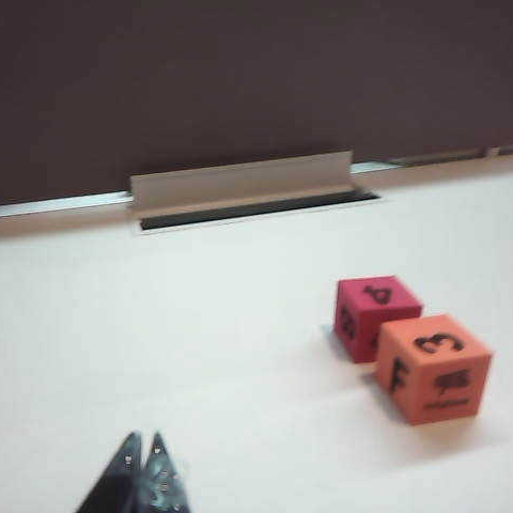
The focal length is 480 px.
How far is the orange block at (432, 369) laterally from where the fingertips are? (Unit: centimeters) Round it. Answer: 16 to the right
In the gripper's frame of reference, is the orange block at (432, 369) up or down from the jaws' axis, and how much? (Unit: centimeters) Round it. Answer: 13 down
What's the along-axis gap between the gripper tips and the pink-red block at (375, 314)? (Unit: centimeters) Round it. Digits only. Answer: 24
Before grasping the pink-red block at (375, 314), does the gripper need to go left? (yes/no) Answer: No.
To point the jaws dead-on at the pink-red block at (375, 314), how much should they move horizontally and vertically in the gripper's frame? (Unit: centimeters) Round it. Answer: 15 to the right, 14 down
